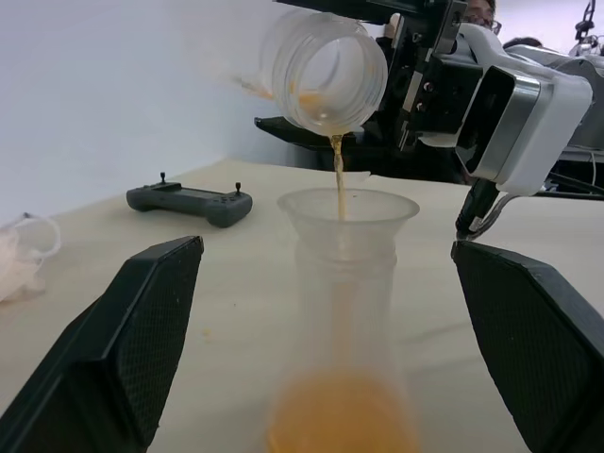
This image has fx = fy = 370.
<question>Tell me if the point at <384, 79> is farther away than the point at <165, 342>. Yes or no?</question>
<answer>yes</answer>
<question>Please determine how far apart the point at <173, 343> and the point at <384, 79> are. Use m.</question>
<answer>0.148 metres</answer>
<question>Relative to the camera, is the point at <491, 89> farther off than the point at <570, 363>? Yes or no?</question>
<answer>yes</answer>
<question>Depth estimate for the point at <342, 17>, please. Use m.</question>
<answer>0.169 metres</answer>
<question>Is the point at <173, 343> in excess of 0.1 metres from the lens? Yes or no?</question>
<answer>no</answer>
<question>Quick one: depth of the point at <545, 283> in m?</question>
<answer>0.069 metres</answer>
<question>Quick check: how far is the point at <165, 342> from the point at <570, 363> in m?</question>
<answer>0.072 metres</answer>
